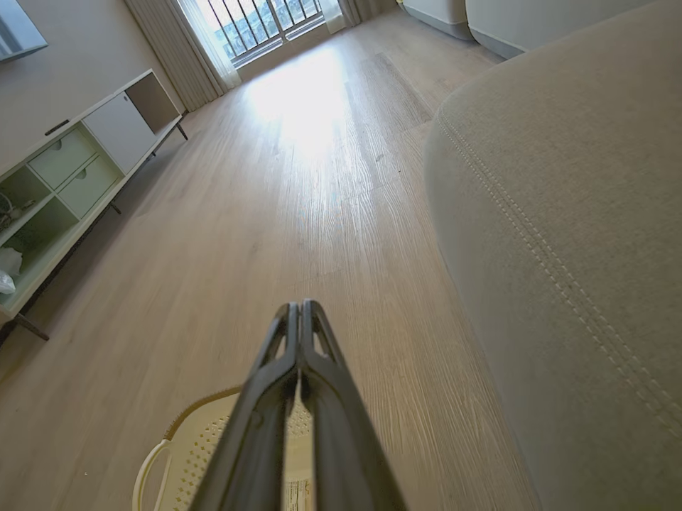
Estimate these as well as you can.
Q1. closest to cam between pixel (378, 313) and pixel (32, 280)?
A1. Should be pixel (378, 313).

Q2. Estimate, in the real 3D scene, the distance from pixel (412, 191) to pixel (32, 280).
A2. Just about 130.2 cm.

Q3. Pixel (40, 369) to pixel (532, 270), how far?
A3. I get 135.9 cm.

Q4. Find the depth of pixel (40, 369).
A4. I'd estimate 99.5 cm.

